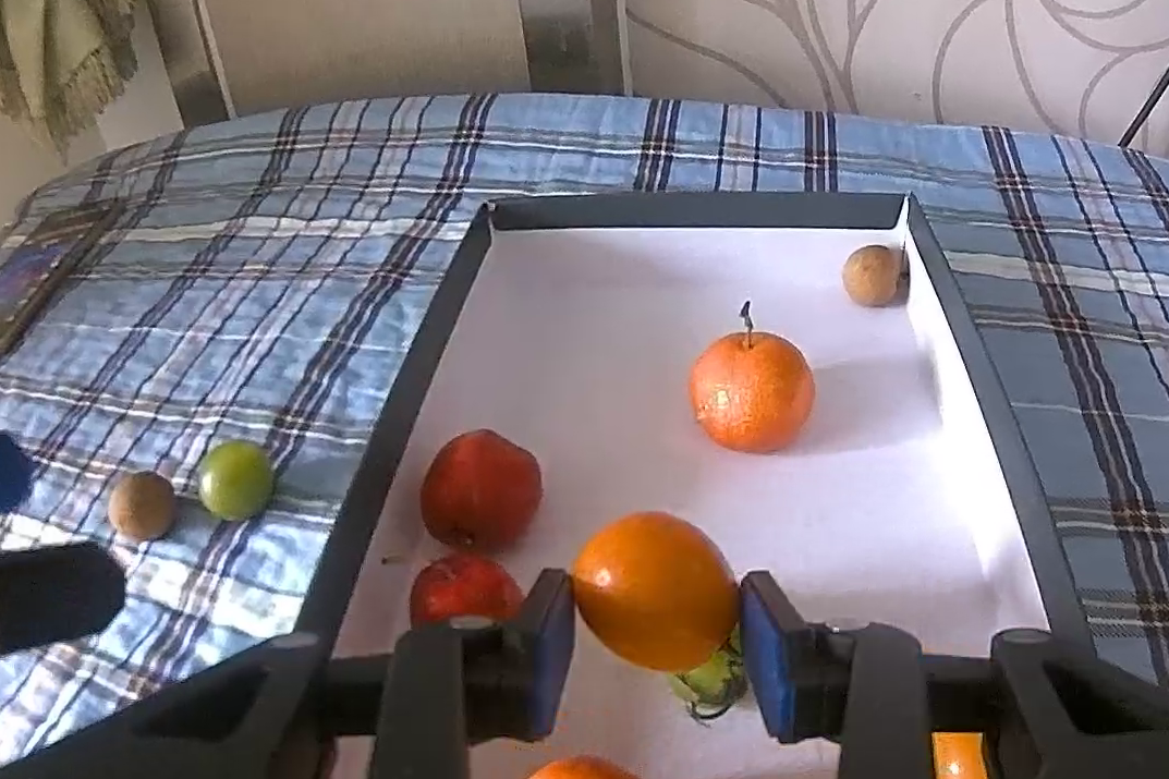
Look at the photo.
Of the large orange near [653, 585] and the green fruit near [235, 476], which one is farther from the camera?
green fruit
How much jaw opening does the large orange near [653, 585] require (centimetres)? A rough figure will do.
3
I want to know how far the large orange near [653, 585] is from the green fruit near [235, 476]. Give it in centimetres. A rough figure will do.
17
